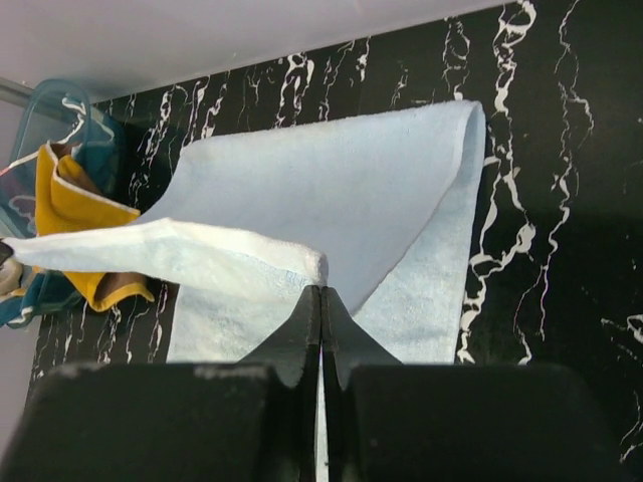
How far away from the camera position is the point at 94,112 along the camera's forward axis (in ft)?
1.86

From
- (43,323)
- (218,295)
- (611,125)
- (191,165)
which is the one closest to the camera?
(611,125)

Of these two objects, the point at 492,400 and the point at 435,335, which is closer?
the point at 492,400

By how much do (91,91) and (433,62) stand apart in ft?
1.83

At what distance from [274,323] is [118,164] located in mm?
371

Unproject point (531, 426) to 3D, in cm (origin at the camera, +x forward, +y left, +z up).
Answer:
(3.1, -1.6, -1.4)

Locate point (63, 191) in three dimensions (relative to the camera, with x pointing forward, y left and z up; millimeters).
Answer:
(486, 327, 67)

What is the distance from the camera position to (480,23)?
1.033 ft

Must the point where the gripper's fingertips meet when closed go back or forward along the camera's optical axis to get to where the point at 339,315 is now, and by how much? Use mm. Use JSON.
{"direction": "back", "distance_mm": 37}

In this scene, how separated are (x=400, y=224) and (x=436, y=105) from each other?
101mm

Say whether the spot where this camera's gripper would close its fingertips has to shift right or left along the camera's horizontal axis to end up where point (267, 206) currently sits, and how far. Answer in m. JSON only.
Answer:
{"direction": "left", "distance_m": 0.058}

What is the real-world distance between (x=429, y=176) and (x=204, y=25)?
0.925 ft

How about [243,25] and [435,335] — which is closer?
[435,335]

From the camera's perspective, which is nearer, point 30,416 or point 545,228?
point 30,416

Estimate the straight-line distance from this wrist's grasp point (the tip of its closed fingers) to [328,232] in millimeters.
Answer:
206

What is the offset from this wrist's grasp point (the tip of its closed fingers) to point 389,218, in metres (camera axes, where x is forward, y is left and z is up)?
(0.180, -0.055, 0.042)

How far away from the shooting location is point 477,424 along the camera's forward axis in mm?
31

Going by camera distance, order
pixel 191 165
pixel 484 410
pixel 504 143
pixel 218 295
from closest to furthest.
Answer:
pixel 484 410
pixel 504 143
pixel 218 295
pixel 191 165

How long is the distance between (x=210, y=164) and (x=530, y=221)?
1.141 feet

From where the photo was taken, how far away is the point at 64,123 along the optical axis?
2.235ft

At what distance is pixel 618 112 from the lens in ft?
0.84

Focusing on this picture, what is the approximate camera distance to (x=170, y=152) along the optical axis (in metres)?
0.53

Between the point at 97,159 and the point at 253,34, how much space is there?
0.944 feet

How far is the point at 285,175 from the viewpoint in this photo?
403 millimetres

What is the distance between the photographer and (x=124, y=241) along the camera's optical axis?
0.27m

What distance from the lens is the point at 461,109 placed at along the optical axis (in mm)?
303

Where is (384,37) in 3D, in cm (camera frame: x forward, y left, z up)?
(36.5, -5.5, 19.4)
